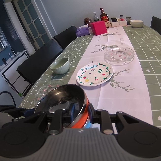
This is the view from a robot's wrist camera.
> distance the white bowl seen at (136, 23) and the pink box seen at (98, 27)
Just about 0.387 m.
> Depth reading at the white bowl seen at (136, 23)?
It's about 0.641 m away.
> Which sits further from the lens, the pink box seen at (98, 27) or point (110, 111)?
The pink box seen at (98, 27), I'd say.
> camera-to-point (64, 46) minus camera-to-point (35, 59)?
Roughly 0.251 m.
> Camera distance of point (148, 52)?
Somewhere near 0.359 m.
